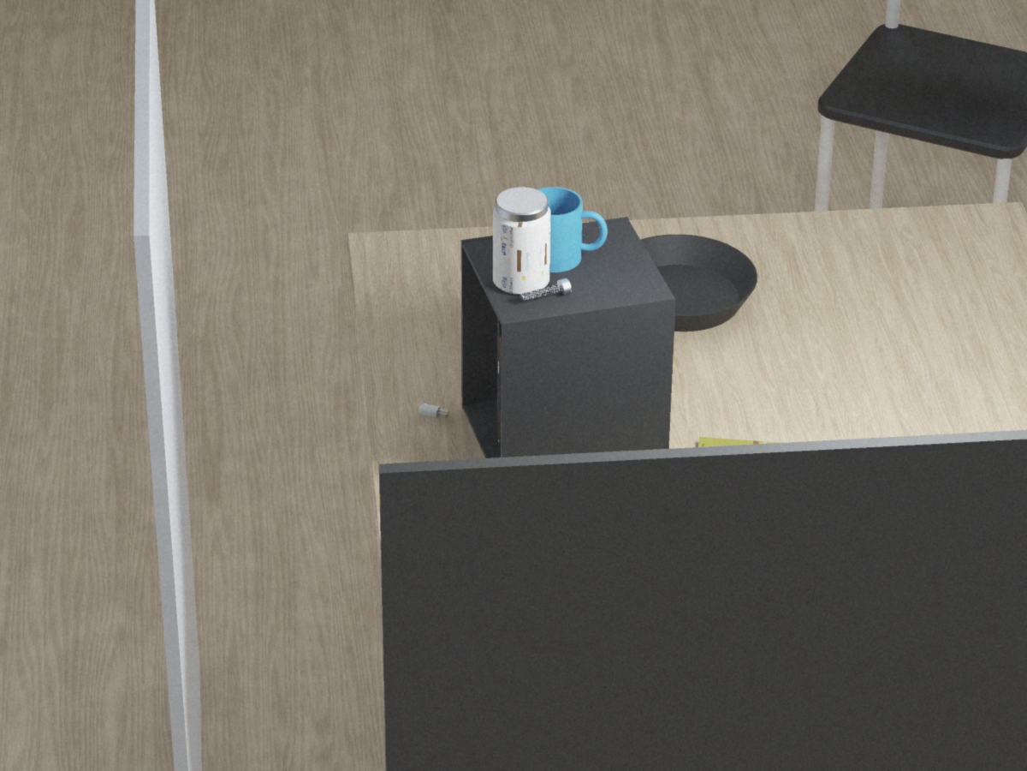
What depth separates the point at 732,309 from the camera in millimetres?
4639

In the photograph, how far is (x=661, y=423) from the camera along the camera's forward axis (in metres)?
4.31

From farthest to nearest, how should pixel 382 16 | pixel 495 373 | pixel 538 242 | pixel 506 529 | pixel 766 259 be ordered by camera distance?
pixel 382 16 → pixel 766 259 → pixel 495 373 → pixel 538 242 → pixel 506 529

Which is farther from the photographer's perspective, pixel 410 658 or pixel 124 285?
pixel 124 285

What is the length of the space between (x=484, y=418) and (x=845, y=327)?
0.62 m

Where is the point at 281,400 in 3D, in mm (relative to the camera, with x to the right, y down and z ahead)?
(-470, 30, 6076)

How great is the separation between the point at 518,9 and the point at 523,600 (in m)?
3.75

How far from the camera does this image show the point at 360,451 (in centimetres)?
593.1

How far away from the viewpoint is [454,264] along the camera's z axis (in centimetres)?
480.9

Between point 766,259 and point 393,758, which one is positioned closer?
point 393,758

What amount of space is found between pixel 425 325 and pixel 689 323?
1.345 feet

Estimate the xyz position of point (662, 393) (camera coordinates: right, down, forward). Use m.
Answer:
(0.213, 0.012, 4.277)

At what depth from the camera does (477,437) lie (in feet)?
14.46

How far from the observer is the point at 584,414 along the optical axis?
4.26 metres

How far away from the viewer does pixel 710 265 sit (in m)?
4.79

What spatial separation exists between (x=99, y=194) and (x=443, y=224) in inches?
30.95

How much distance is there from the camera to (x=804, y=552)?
3944 mm
